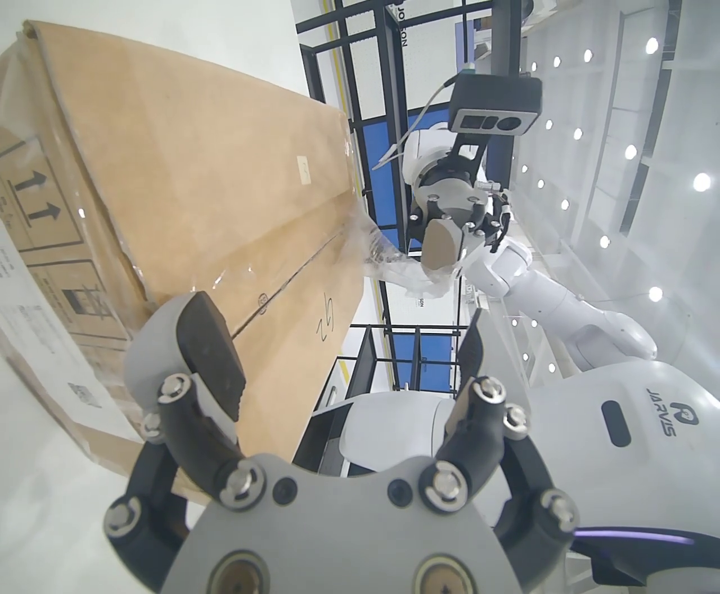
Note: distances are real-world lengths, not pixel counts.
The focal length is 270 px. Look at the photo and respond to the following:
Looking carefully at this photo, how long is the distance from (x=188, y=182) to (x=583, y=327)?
66.5 centimetres

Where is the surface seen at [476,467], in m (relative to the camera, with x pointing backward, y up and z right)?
(-0.060, -0.038, 0.030)

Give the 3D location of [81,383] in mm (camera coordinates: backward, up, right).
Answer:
(-138, -45, -143)

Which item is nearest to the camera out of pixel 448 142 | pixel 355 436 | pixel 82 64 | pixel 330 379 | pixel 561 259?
pixel 82 64

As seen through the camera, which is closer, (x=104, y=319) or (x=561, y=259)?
(x=104, y=319)

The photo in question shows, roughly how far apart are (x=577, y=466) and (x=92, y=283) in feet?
1.715

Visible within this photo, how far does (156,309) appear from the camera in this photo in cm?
9.7

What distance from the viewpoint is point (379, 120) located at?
2589mm

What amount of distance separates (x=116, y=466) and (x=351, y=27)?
3.379m

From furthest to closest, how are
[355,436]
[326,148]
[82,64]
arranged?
[355,436]
[326,148]
[82,64]

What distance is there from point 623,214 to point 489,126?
5022 millimetres

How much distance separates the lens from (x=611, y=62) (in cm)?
302.7

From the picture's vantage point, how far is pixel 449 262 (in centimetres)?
21.5

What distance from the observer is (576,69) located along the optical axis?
11.646ft

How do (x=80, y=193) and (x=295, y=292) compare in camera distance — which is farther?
(x=295, y=292)

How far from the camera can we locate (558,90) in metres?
3.962

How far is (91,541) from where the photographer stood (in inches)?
7.80

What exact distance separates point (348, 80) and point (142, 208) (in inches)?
125.25

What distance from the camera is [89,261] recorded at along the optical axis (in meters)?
0.088

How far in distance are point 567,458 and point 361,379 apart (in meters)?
1.389

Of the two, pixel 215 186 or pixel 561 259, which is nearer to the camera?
pixel 215 186

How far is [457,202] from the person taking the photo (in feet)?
0.834

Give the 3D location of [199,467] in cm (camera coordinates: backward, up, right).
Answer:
(-5.9, -3.8, -3.3)
